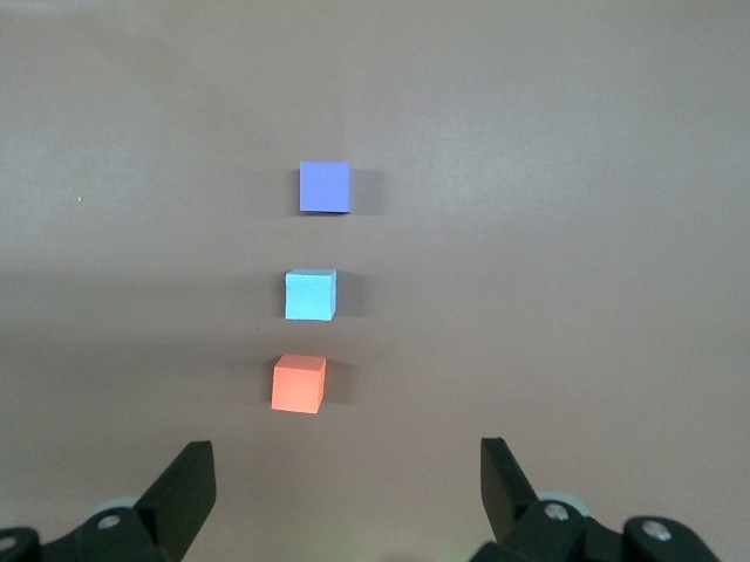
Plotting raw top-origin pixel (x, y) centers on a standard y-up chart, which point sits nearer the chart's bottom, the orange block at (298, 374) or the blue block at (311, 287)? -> the blue block
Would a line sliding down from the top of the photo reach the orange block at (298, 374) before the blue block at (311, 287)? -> no
